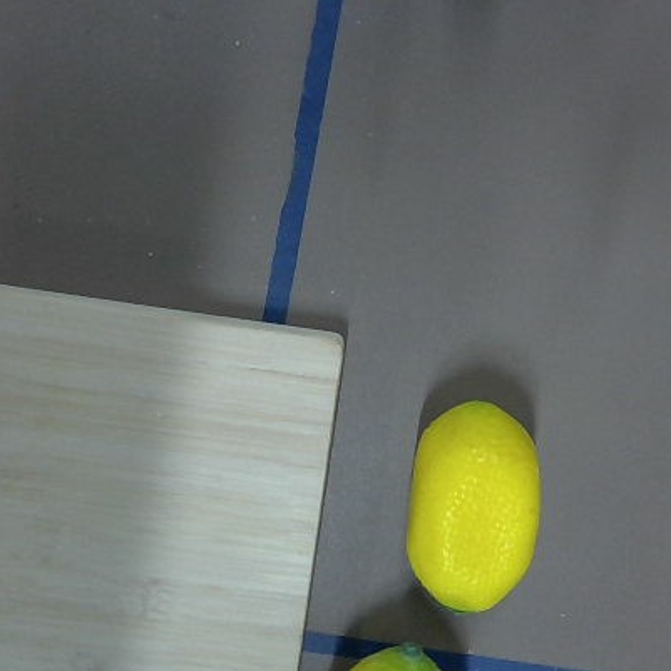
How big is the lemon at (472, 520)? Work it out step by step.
True size: about 8.2 cm
Endpoints: (466, 612), (482, 401)
Size in the image = sqrt((482 - 466)^2 + (612 - 401)^2) = 212 px
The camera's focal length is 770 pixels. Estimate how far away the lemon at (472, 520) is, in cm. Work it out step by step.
Distance = focal length * true size / size in the image = 770 * 8.2 / 212 = 29.8 cm
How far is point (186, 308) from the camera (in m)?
0.33
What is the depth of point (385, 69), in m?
0.32
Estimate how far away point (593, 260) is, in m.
0.33
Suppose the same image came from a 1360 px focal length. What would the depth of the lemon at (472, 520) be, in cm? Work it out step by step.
Distance = focal length * true size / size in the image = 1360 * 8.2 / 212 = 52.6 cm
